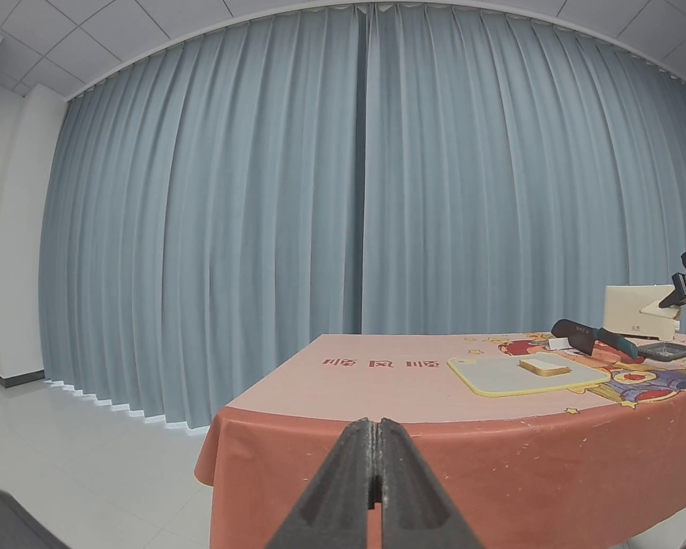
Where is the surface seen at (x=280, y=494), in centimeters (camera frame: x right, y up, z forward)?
(-7.9, -25.9, 26.4)

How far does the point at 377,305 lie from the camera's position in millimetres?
1322

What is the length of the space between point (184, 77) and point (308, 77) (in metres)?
1.035

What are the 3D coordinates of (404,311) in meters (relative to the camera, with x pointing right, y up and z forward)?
(0.300, -0.180, 1.299)

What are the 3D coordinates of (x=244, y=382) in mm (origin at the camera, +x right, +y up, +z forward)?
(-568, -607, 1442)

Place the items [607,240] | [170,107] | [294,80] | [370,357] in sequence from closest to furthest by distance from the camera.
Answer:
[370,357]
[607,240]
[294,80]
[170,107]

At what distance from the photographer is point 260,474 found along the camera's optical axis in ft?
0.878

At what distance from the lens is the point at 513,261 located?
4.058ft

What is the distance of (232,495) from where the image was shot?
0.257 metres

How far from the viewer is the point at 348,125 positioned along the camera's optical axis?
138.1cm

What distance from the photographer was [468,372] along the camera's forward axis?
43.6 centimetres

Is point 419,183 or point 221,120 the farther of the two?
point 221,120

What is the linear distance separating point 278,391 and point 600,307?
5.683 ft

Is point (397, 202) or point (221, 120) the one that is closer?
point (397, 202)

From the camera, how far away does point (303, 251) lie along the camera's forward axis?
4.575 ft

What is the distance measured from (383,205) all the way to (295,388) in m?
1.125

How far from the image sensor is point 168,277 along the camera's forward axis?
1548 mm

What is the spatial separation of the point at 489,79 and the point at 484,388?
69.11 inches

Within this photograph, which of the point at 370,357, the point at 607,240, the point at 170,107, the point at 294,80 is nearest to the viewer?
the point at 370,357

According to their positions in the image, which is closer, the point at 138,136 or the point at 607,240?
the point at 607,240

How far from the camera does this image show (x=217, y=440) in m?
0.293

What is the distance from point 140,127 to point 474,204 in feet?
7.715

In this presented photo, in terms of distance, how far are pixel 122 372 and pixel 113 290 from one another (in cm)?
58.6
